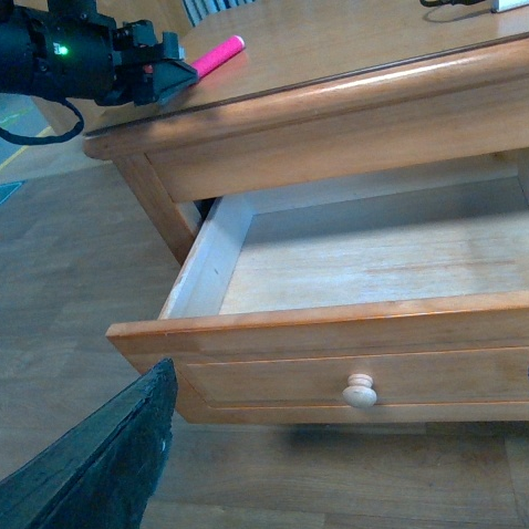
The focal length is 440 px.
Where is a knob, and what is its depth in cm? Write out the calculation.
Position in the image: (359, 390)
Endpoints: (359, 373), (359, 407)
Span in pixels = 407 − 373 = 34 px
True span ≈ 2.6 cm
Depth = focal length × true span / span in pixels = 440 × 2.6 / 34 = 33.6 cm
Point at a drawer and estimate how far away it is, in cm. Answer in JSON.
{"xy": [379, 310], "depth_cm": 28.0}
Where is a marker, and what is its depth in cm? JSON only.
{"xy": [215, 53], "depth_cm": 44.6}
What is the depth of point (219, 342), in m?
0.32
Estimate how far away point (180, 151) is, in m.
0.41
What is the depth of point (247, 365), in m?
0.34
